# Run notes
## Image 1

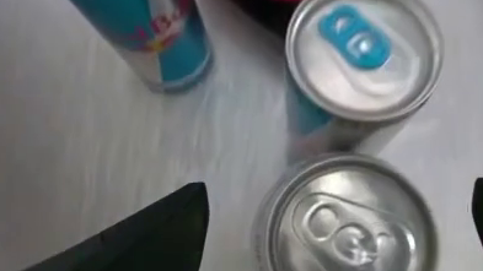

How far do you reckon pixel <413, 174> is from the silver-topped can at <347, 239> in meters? 0.139
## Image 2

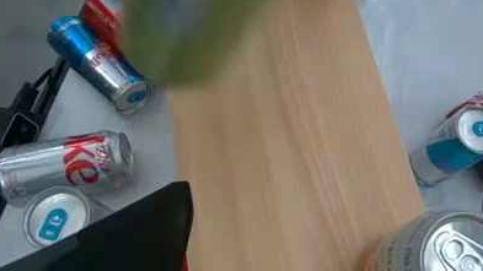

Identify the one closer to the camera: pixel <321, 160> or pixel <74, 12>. pixel <321, 160>
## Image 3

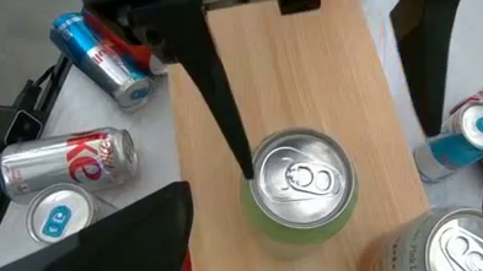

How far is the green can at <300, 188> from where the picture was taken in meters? 0.198
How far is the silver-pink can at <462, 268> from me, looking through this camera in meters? 0.182
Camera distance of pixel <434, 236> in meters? 0.190
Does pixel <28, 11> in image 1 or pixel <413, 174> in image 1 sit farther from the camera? pixel <28, 11> in image 1
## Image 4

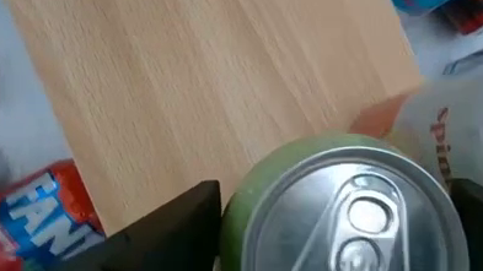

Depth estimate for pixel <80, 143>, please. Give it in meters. 0.202
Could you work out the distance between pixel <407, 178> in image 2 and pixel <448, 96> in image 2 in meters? 0.255
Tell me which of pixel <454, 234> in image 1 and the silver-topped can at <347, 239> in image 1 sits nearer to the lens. silver-topped can at <347, 239> in image 1
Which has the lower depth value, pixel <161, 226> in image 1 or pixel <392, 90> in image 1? pixel <161, 226> in image 1
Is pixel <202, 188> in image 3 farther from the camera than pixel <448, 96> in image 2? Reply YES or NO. NO
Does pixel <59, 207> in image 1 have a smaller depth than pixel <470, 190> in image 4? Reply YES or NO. NO
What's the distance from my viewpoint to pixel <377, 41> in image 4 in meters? 0.230
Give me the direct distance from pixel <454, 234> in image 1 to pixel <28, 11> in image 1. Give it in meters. 0.328
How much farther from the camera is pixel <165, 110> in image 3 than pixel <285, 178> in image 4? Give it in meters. 0.432
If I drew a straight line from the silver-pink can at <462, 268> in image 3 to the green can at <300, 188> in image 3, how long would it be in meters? 0.089
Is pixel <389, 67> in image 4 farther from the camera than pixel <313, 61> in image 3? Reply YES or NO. NO
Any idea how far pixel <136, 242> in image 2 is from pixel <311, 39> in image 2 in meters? 0.337
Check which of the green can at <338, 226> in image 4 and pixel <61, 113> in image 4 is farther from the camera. pixel <61, 113> in image 4
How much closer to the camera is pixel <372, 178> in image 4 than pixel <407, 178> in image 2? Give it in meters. 0.234
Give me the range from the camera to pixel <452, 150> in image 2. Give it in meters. 0.370
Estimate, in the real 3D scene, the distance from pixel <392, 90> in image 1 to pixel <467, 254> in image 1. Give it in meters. 0.162
